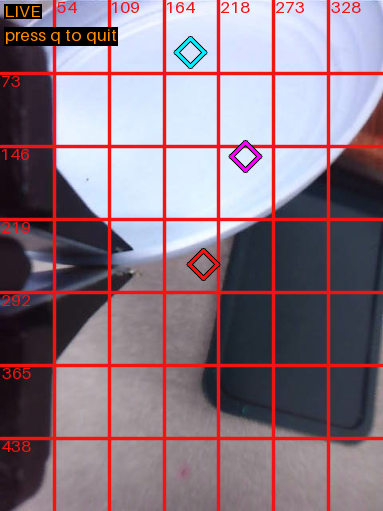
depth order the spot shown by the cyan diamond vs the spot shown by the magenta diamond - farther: the spot shown by the cyan diamond
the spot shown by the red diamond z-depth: 33.5 cm
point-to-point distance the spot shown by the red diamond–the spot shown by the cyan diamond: 18.5 cm
